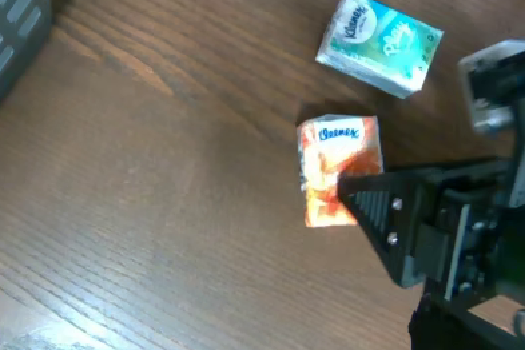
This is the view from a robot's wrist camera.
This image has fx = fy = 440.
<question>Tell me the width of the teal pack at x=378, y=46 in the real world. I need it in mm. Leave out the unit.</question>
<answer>52</answer>
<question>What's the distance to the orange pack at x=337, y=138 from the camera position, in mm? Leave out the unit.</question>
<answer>298</answer>
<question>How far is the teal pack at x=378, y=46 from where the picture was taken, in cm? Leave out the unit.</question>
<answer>31</answer>
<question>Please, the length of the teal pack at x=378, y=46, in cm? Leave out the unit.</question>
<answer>8</answer>
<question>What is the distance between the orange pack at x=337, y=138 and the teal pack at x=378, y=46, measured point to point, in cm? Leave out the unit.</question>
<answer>7</answer>
